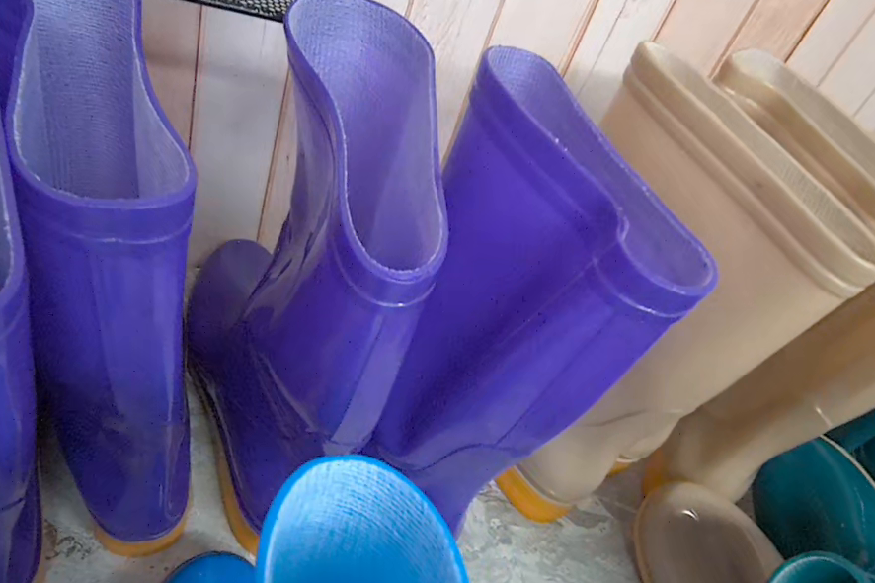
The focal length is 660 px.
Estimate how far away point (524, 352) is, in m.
0.273
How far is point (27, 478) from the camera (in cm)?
24.8
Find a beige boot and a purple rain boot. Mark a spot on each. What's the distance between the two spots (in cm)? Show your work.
Beige boot: pixel (795, 254), depth: about 29.7 cm
Purple rain boot: pixel (301, 316), depth: about 25.0 cm
Gap in the image plane: about 21.9 cm
Depth gap = 29.7 - 25.0 = 4.7 cm
Distance = sqrt(gap in the image plane^2 + depth gap^2) = sqrt(21.9^2 + 4.7^2) = 22.4 cm
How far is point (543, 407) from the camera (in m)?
0.287
